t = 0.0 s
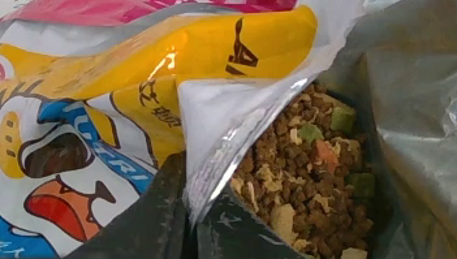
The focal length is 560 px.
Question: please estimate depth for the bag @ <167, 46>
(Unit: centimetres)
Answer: 14.9 cm

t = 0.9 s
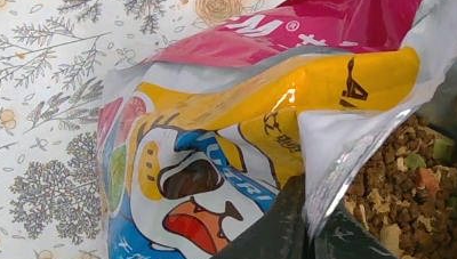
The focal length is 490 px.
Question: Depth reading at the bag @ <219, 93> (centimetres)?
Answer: 16.9 cm

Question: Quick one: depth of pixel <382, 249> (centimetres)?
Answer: 8.6 cm

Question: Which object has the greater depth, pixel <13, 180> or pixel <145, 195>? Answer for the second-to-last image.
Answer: Pixel <13, 180>

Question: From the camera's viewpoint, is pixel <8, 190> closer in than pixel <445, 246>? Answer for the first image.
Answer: Yep

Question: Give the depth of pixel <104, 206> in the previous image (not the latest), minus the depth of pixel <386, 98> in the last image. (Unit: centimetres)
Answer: 3.3 cm

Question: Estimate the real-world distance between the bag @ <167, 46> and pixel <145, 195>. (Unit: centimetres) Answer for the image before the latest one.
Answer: 5.2 cm

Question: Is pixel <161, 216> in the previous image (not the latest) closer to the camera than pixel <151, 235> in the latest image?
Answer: Yep

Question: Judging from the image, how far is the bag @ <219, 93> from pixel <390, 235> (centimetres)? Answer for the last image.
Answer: 15.1 cm

